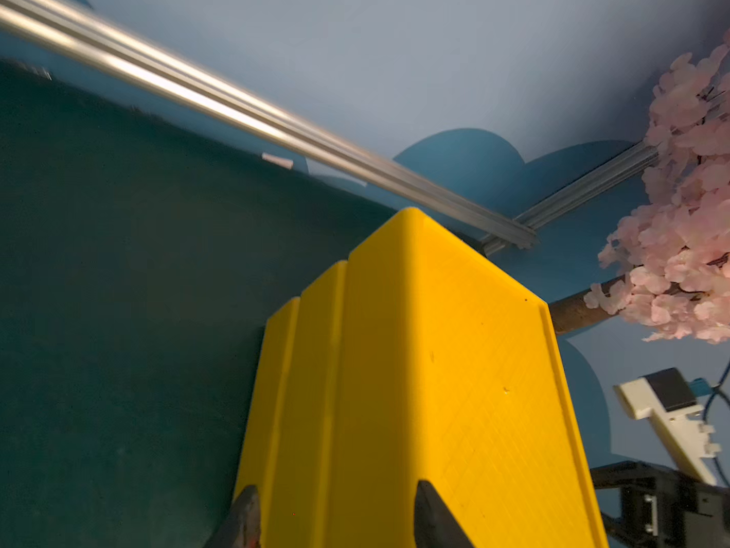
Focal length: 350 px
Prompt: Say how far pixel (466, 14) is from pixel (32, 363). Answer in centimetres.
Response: ~49.9 cm

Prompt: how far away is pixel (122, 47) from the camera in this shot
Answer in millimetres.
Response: Estimated at 306 mm.

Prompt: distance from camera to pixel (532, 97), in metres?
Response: Pixel (532, 97) sits about 0.502 m away.

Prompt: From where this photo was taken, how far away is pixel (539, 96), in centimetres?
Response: Approximately 50.5 cm.

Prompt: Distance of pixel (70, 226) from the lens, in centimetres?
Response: Roughly 28.4 cm from the viewpoint.

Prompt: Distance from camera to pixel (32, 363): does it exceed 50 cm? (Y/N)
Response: N.

